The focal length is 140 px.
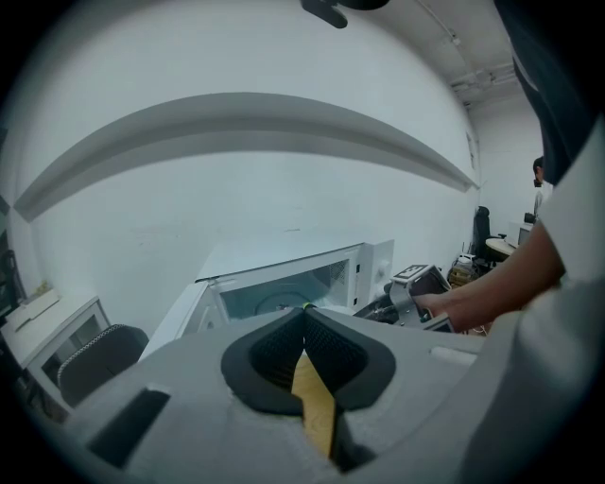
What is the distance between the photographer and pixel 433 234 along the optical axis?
1.054 m

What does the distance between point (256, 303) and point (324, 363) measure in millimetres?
423

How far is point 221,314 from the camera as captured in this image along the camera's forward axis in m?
0.208

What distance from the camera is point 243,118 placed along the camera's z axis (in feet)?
1.517

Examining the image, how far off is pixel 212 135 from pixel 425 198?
57.33 inches

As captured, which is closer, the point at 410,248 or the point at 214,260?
the point at 214,260

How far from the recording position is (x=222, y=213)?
0.510 meters

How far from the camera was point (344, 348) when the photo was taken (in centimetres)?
6.4

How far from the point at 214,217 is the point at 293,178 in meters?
0.363

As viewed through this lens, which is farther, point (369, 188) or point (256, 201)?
point (369, 188)

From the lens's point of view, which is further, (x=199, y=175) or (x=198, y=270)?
(x=198, y=270)

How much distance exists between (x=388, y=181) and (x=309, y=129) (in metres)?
0.555

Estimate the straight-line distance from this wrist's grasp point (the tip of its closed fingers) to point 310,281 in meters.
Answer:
0.440

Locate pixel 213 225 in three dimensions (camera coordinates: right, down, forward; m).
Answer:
(-0.354, -0.060, 0.504)

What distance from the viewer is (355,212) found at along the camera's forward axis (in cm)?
71.0

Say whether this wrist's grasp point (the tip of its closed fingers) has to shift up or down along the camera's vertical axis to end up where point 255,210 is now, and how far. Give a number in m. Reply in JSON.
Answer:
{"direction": "up", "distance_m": 0.176}

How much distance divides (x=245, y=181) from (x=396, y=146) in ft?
3.108

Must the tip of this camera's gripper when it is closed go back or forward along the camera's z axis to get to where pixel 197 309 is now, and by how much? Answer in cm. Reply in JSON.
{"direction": "forward", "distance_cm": 2.5}

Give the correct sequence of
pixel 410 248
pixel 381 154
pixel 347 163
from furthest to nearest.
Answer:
pixel 410 248
pixel 381 154
pixel 347 163

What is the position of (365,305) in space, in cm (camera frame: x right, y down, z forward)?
(17.3, 18.3, 36.1)

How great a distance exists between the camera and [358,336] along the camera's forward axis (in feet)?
0.212

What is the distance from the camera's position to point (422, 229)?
96.3cm

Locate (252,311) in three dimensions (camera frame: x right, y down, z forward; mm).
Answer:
(-158, 223, 407)

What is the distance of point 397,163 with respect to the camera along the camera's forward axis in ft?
2.525

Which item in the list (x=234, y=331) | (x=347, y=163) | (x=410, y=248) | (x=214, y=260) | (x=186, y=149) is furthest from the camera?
(x=410, y=248)

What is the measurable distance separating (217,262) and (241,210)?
32.1 centimetres

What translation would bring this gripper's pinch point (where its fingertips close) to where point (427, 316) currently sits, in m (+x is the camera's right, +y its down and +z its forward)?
(0.158, 0.048, 0.031)
